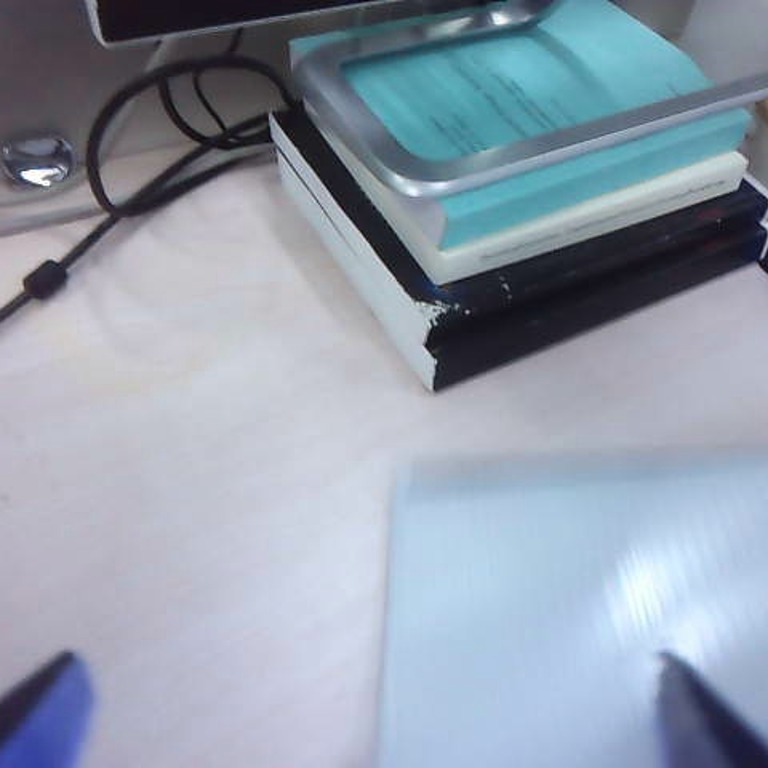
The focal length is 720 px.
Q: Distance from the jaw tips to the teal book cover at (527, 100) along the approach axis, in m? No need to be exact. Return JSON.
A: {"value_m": 0.42}
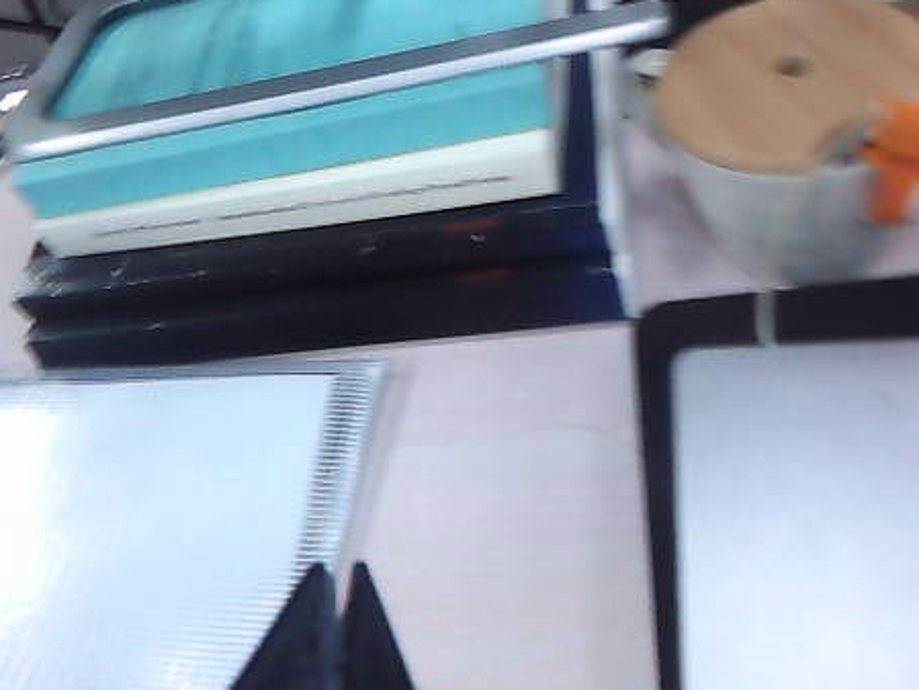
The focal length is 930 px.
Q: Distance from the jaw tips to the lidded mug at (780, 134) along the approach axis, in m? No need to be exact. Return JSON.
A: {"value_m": 0.24}
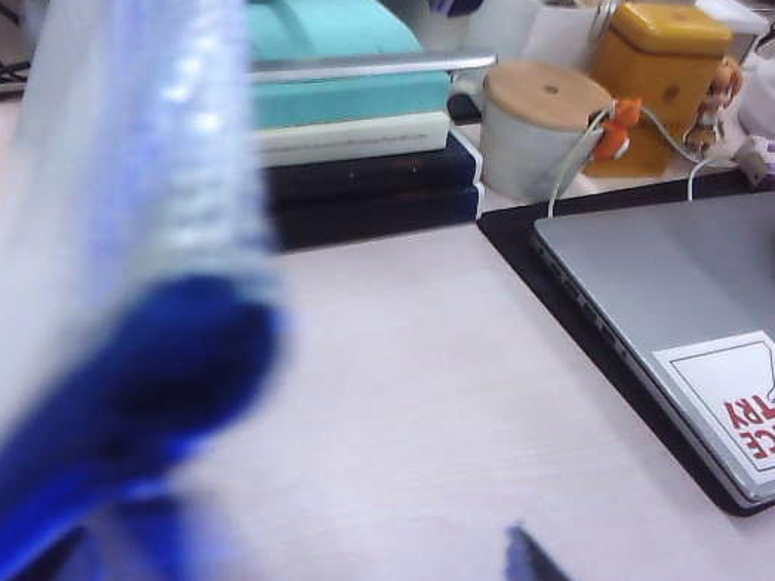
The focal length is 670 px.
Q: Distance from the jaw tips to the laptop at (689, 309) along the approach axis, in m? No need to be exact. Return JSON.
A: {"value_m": 0.31}
